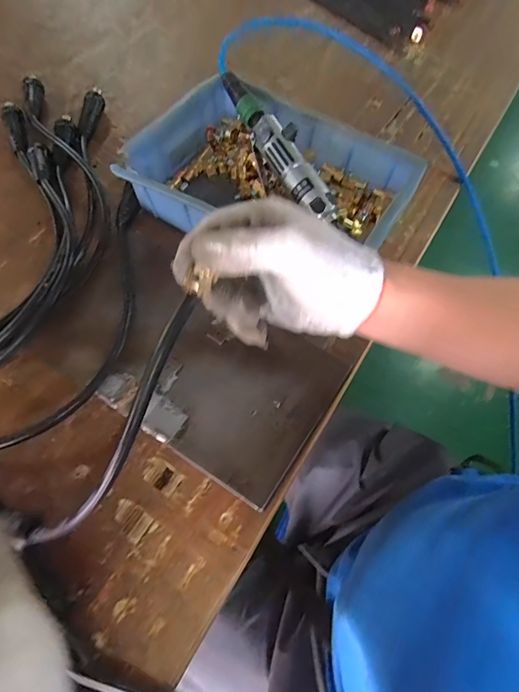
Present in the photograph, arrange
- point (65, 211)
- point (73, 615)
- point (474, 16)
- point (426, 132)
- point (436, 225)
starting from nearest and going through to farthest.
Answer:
1. point (73, 615)
2. point (65, 211)
3. point (436, 225)
4. point (426, 132)
5. point (474, 16)

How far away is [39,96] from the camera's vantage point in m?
0.572

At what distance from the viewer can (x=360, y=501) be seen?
21.32 inches

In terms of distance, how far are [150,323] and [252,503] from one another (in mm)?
210

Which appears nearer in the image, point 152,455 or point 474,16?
point 152,455

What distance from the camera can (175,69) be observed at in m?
0.665

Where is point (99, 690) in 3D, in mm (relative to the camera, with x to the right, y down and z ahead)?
(-115, 248, 288)

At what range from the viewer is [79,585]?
330mm

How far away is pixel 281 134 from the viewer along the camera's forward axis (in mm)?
463

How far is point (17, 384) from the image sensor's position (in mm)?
404

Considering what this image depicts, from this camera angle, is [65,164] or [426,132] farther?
[426,132]

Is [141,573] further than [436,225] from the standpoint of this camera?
No

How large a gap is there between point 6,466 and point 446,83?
0.840 m

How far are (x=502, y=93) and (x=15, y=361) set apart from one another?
53.89 inches

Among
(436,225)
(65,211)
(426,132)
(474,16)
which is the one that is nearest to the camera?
(65,211)

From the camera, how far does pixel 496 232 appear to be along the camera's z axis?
1.457 meters

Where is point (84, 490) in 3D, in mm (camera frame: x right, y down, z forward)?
(-161, 133, 368)

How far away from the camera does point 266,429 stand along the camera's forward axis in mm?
383

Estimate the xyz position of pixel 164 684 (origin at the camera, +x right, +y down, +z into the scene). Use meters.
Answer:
(-0.074, 0.263, 0.311)

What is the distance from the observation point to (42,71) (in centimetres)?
62.6

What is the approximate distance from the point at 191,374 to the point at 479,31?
107.5cm

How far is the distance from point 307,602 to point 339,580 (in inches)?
1.99

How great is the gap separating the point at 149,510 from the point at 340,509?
288 mm
